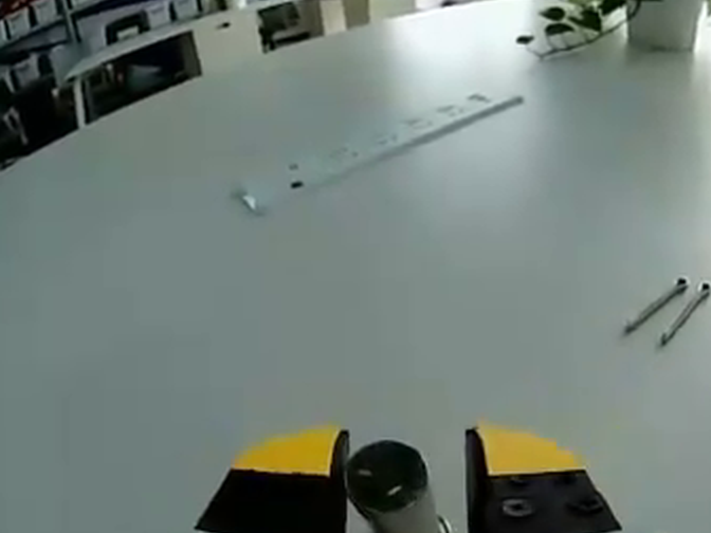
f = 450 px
pixel (58, 481) compared to the upright metal pin at (396, 504), nearer - The upright metal pin at (396, 504)
range to pixel (439, 193) - 11.9 inches
Distance (the upright metal pin at (396, 504), the workbench at (331, 269)) - 7.0 inches
